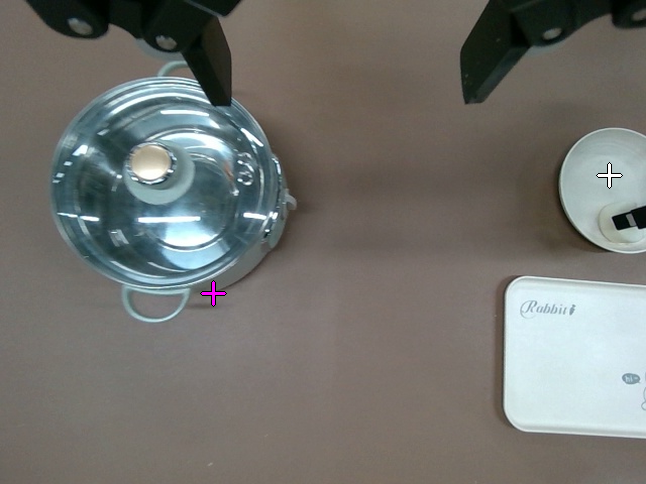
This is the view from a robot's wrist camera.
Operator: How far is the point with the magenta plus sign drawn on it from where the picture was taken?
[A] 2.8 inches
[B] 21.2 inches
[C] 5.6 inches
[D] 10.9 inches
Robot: B
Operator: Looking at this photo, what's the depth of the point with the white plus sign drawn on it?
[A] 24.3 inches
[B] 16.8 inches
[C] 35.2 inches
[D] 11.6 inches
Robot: A
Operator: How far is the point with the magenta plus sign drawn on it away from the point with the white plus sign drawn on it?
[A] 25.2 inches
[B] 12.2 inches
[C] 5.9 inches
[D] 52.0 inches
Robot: A
